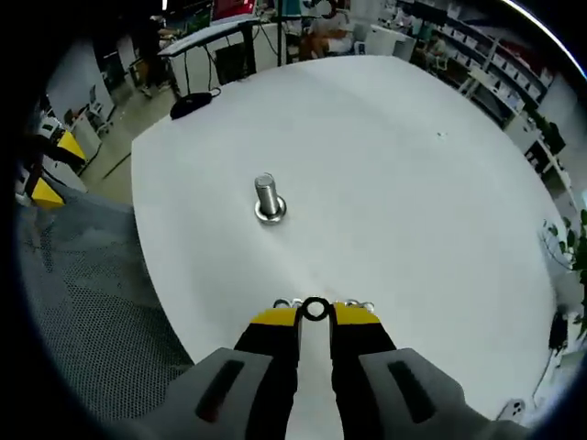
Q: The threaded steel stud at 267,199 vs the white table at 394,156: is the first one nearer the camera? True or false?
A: true
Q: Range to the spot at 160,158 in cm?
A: Close to 29 cm.
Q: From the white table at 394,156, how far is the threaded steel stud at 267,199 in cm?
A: Just about 23 cm.
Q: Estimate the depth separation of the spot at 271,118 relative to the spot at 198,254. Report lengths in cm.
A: Estimated 12 cm.
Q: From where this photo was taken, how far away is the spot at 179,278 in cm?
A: It's roughly 20 cm from the lens.
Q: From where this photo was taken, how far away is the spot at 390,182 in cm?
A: Depth: 27 cm.
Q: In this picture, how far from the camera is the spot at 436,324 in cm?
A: Its depth is about 18 cm.
